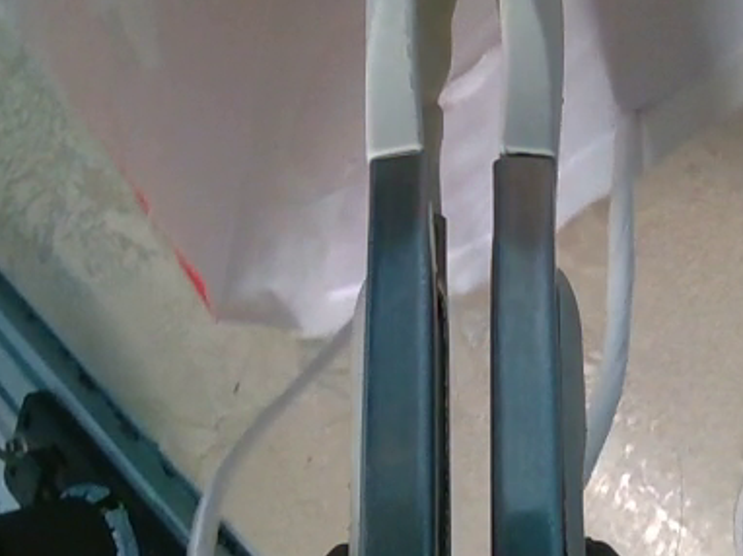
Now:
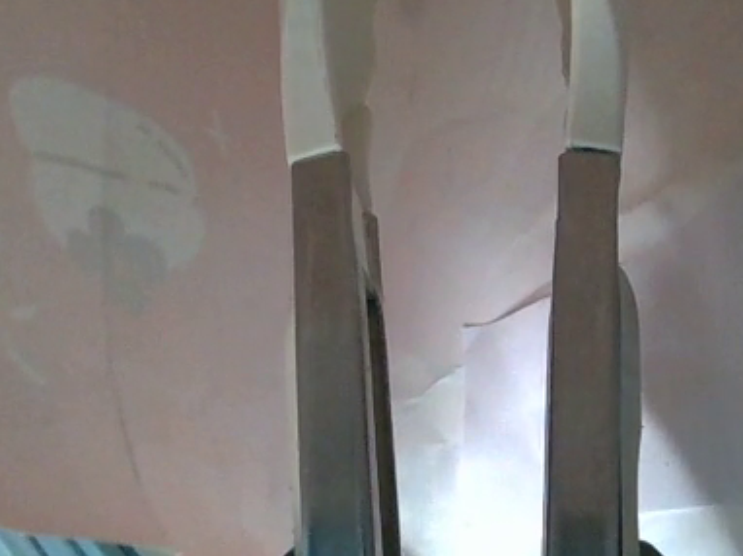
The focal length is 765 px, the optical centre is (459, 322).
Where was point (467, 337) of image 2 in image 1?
hidden
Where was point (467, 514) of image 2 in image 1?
hidden
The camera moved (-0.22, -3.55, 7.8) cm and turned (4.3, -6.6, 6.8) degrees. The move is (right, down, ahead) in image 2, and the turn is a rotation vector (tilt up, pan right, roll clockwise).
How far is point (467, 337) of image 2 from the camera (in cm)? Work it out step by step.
Match in image 1: hidden, so can't triangulate
Depth ≈ 21.7 cm
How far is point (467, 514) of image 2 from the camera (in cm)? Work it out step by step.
Match in image 1: hidden, so can't triangulate
Depth ≈ 22.2 cm
